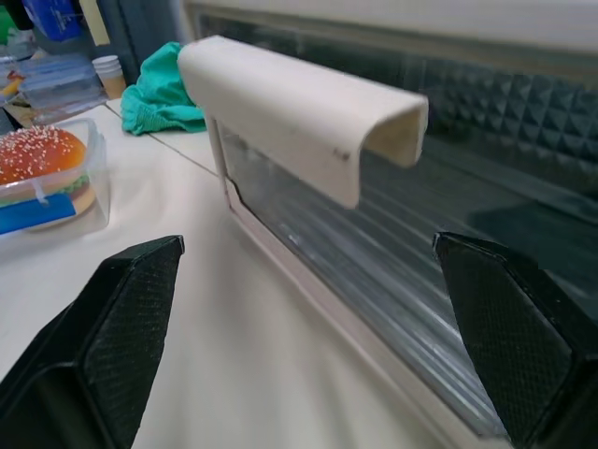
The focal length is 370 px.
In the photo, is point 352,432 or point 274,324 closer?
point 352,432

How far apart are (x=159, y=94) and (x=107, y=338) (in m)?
0.537

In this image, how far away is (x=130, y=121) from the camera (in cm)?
51.0

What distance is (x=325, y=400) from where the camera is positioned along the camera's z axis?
0.630 feet

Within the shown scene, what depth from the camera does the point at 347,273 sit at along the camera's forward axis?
0.217 meters

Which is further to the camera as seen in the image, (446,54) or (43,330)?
(446,54)

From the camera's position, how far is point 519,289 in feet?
0.218

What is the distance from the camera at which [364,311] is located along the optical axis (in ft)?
0.634

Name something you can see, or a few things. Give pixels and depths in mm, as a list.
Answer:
- food container (42,182): 294 mm

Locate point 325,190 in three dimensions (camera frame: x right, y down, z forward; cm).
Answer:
(0.9, -0.9, 11.1)

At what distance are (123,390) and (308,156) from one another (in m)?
0.076

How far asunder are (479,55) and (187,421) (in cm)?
20.3

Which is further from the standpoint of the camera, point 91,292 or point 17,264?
point 17,264

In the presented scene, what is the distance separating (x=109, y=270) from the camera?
0.072m

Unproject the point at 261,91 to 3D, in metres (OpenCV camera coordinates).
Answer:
(-0.011, -0.044, 0.125)

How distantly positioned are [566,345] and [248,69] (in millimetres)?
123

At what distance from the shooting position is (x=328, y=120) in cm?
9.8

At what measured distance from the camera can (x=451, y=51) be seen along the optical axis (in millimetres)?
100
